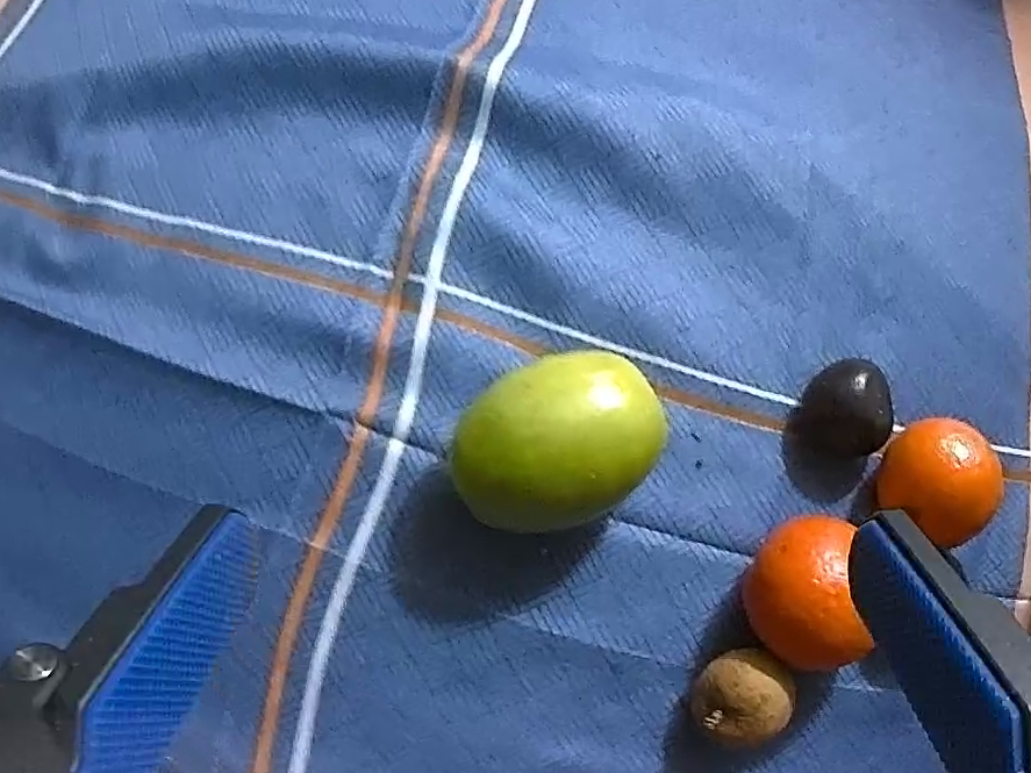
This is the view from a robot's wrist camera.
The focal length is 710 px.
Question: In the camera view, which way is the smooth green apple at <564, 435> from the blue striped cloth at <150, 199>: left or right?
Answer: Right.

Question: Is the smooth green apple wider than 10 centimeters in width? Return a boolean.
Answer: False

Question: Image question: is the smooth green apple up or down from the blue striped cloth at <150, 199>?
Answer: Down.

